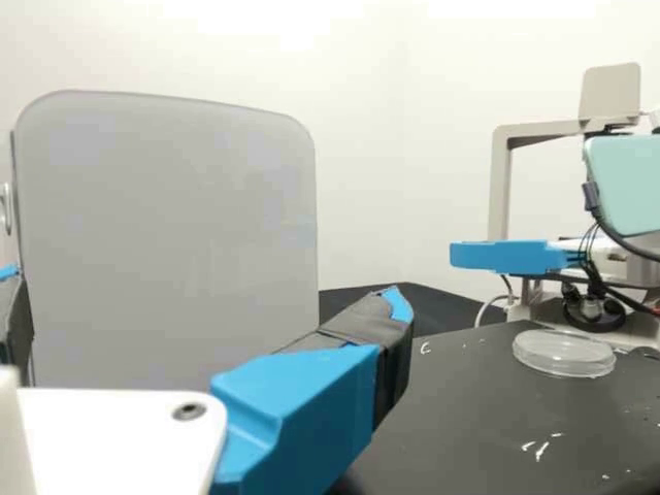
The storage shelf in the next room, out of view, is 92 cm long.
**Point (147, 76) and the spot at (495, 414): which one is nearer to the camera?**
The spot at (495, 414)

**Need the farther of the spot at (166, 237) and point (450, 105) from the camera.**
Point (450, 105)

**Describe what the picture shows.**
A blue and black gripper finger reaches over a dark table, with a large grey panel on the left and lab-style equipment and a clear dish on the right.

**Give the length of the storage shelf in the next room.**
92 cm

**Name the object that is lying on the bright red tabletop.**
The tabletop is black, not red; a clear dish is on it.

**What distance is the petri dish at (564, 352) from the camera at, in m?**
0.468 metres

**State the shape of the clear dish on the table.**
Round and shallow

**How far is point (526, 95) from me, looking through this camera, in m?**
1.090 metres

